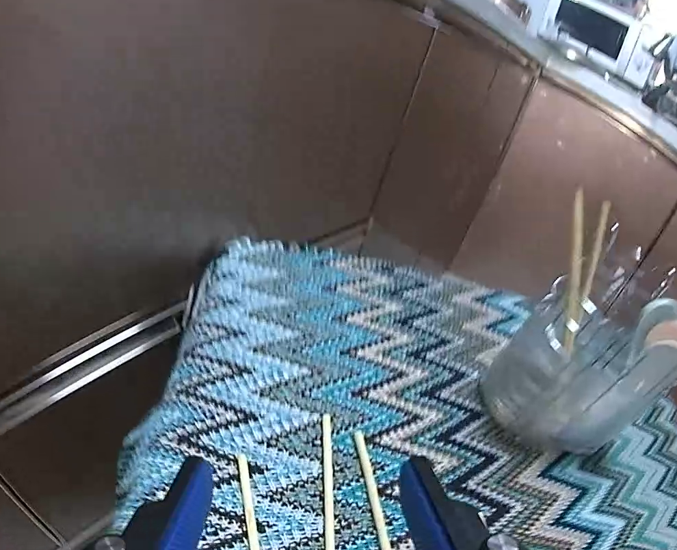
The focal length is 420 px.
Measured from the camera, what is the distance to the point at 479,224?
3.710 feet

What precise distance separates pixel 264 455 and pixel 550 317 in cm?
21.5

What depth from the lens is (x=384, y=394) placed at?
30.4cm

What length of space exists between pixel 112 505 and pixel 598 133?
1224 mm

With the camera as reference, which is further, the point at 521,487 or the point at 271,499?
the point at 521,487

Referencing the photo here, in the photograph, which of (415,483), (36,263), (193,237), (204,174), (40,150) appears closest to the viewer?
(415,483)

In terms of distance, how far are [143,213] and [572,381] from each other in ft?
1.107

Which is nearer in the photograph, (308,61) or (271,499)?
(271,499)

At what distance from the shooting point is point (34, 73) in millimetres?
168

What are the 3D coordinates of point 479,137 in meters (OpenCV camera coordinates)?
(0.291, -0.292, 0.807)

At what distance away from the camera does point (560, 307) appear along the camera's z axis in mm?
264

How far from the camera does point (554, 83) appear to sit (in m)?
0.864

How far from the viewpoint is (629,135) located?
0.788m

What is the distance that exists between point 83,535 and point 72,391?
1.043 ft

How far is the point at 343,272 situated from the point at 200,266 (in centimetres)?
13.8

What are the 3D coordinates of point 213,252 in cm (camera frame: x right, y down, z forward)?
(-11.8, -2.4, 38.9)

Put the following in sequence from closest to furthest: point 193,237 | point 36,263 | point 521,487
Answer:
point 36,263, point 521,487, point 193,237

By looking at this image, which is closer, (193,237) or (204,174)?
(204,174)

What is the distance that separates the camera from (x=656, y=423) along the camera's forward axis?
372 mm

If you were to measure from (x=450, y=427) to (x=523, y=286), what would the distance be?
0.924 m

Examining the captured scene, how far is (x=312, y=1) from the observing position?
0.971 feet

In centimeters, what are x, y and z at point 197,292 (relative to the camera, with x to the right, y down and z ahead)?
(-13.0, 1.4, 37.5)

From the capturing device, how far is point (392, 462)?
258 millimetres
